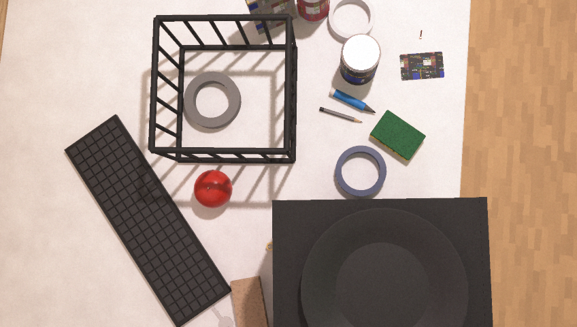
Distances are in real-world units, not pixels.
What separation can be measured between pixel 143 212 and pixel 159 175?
0.081 meters

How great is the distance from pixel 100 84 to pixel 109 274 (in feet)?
1.292

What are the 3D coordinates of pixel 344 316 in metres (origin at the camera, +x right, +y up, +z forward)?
(0.078, -0.212, 0.752)

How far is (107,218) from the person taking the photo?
110.3 cm

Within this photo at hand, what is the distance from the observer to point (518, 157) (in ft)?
5.668

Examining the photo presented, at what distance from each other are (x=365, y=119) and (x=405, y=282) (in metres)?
0.429

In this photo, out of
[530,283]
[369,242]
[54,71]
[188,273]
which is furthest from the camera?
[530,283]

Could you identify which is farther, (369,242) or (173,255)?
(173,255)

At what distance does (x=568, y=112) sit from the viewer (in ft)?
5.674

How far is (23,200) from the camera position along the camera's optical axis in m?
1.133

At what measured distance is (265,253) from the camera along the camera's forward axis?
1087 mm

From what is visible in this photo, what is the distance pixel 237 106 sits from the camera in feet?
3.591

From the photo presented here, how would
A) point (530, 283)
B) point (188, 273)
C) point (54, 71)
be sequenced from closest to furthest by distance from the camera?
point (188, 273), point (54, 71), point (530, 283)

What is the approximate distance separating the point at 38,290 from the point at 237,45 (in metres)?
0.647

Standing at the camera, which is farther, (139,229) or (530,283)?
(530,283)

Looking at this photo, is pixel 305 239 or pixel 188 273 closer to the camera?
pixel 305 239

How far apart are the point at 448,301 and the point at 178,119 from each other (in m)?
0.643

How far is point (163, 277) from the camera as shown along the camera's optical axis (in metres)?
1.080

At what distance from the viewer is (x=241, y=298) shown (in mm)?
1060

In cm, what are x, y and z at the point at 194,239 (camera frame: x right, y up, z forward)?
(-18.8, -15.2, 108.6)

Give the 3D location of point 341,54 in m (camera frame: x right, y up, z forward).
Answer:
(0.099, 0.201, 1.004)

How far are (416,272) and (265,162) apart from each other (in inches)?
17.12

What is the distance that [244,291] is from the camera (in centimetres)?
106.1
